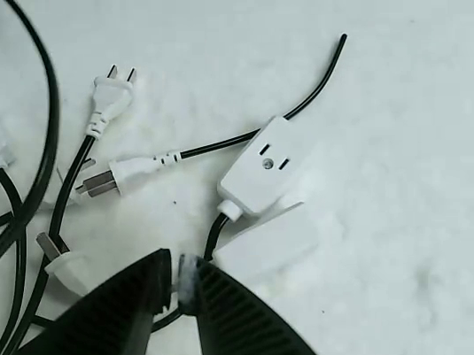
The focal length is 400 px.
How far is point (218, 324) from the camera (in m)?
0.102
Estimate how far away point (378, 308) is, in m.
0.193
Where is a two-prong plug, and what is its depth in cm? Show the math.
Pixel: (112, 96)
Opposite edges: (93, 100), (128, 106)
Span in the image = sqrt((128 - 93)**2 + (106 - 100)**2) = 36 px
Physical span ~ 2.0 cm
Distance from the camera = focal length * physical span / span in the image = 400 * 2.0 / 36 = 22.2 cm
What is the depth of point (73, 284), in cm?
20.9
